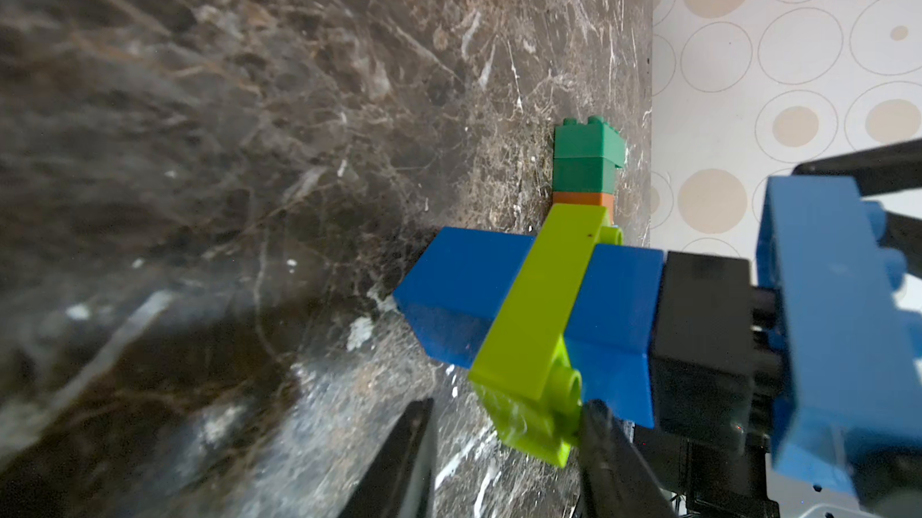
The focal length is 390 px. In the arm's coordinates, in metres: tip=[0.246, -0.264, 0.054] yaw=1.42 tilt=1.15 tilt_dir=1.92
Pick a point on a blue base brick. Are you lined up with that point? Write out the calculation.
Blue base brick: at (606, 334)
Going straight down, the gripper lands at: (504, 419)
Error right in the image ≈ 0.007 m
Error up in the image ≈ 0.021 m
Image right, in the arm's axes = (cos(yaw), sin(yaw)) = (cos(1.42), sin(1.42)) = (0.150, 0.989)
Image up, in the arm's axes = (-sin(yaw), cos(yaw)) = (-0.989, 0.150)
Move = error right × image right + error up × image up = 0.007 × (0.150, 0.989) + 0.021 × (-0.989, 0.150) = (-0.020, 0.010) m
Target = tip + move = (0.246, -0.264) + (-0.020, 0.010) = (0.226, -0.254) m
Distance to move = √((-0.020)² + 0.010²) = 0.022 m
Lined up (within 0.02 m)? 0.022 ≥ 0.02, so no
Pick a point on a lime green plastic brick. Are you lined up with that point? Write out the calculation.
Lime green plastic brick: at (526, 382)
Going straight down, the gripper lands at: (504, 419)
Error right in the image ≈ -0.004 m
Error up in the image ≈ 0.012 m
Image right, in the arm's axes = (cos(yaw), sin(yaw)) = (cos(1.42), sin(1.42)) = (0.150, 0.989)
Image up, in the arm's axes = (-sin(yaw), cos(yaw)) = (-0.989, 0.150)
Move = error right × image right + error up × image up = -0.004 × (0.150, 0.989) + 0.012 × (-0.989, 0.150) = (-0.012, -0.002) m
Target = tip + move = (0.246, -0.264) + (-0.012, -0.002) = (0.234, -0.266) m
Distance to move = √((-0.012)² + (-0.002)²) = 0.012 m
Lined up (within 0.02 m)? 0.012 < 0.02, so yes
